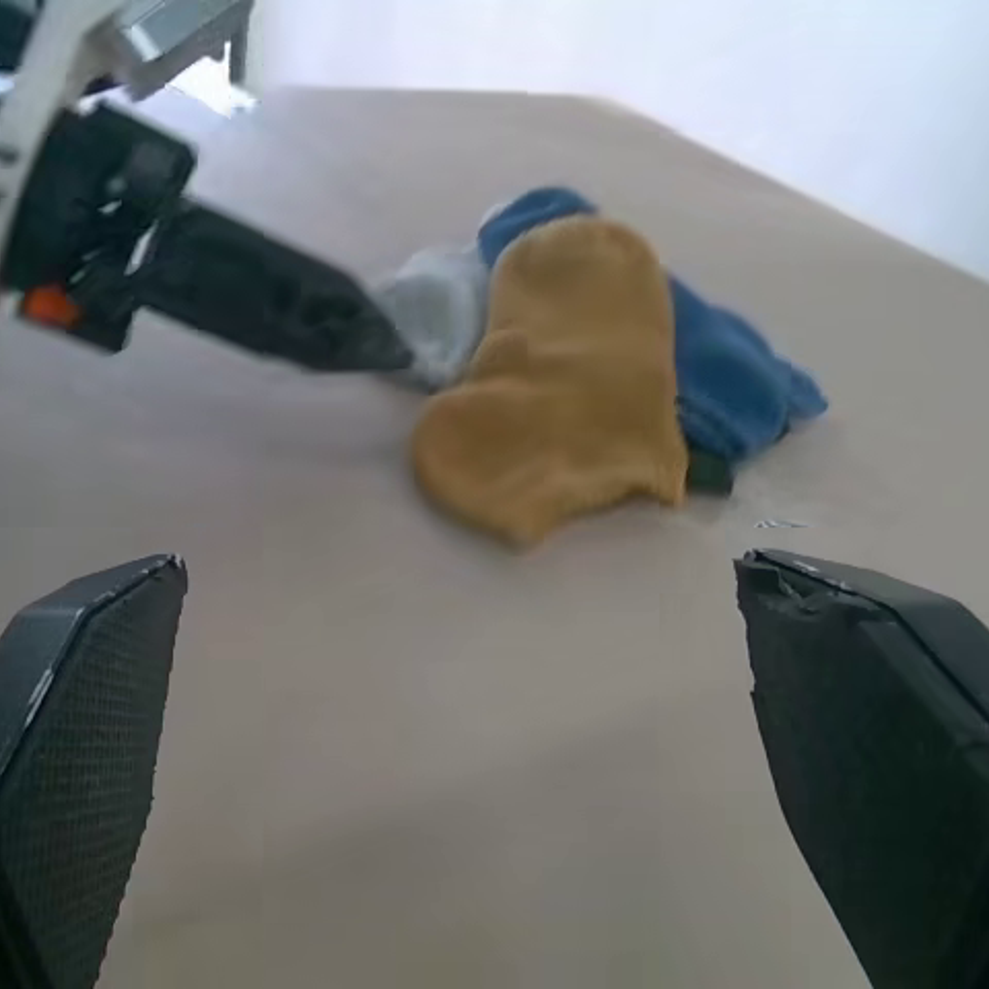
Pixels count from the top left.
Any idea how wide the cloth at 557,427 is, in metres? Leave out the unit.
0.086

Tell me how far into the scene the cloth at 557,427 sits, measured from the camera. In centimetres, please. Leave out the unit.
28.7

